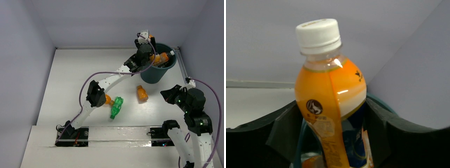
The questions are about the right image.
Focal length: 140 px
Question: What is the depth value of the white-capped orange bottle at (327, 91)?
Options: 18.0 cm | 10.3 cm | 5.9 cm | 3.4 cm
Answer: 10.3 cm

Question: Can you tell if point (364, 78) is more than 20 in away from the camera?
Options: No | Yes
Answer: Yes

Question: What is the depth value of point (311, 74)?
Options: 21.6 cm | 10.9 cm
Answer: 10.9 cm

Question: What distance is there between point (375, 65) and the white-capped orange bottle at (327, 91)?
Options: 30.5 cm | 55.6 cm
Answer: 55.6 cm

